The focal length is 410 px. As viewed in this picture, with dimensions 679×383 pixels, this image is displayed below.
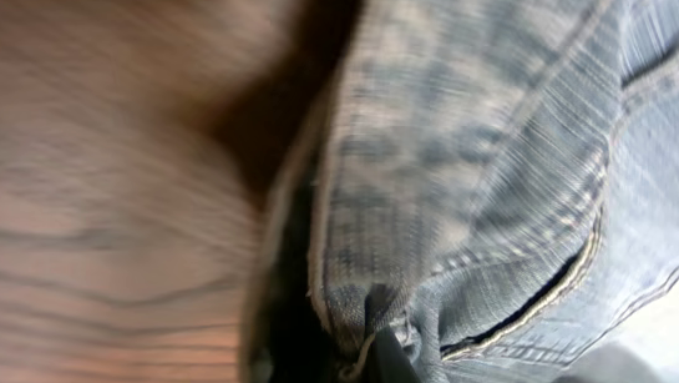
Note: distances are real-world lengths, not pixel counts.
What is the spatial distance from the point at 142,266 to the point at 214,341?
37mm

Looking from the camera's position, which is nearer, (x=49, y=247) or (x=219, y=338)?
(x=49, y=247)

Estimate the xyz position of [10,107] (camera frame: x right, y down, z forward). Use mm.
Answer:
(-67, -17, 83)

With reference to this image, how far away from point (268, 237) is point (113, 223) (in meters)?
0.039

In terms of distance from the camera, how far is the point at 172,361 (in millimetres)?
130

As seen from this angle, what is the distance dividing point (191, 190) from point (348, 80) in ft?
0.159

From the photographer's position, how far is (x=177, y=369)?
13.3 centimetres

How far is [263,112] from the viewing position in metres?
0.099

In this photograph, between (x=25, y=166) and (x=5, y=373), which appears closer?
(x=25, y=166)

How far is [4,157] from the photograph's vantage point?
0.088 metres

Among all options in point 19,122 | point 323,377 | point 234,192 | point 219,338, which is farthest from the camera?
point 219,338

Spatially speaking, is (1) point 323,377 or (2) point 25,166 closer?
(1) point 323,377

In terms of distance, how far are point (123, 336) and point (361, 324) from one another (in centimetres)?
7.7

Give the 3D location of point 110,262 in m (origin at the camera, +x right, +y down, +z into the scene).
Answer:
(-0.060, 0.019, 0.107)

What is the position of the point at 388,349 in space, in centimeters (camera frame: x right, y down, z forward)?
(0.9, 2.9, 7.4)

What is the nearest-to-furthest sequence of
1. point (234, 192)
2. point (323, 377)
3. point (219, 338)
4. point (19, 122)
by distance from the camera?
1. point (323, 377)
2. point (19, 122)
3. point (234, 192)
4. point (219, 338)

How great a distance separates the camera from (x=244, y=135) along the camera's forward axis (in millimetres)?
100

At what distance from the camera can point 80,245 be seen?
0.335ft

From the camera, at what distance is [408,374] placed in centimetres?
6.6

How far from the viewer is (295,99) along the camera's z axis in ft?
0.325

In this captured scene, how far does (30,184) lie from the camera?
0.092m

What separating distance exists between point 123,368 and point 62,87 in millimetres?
87
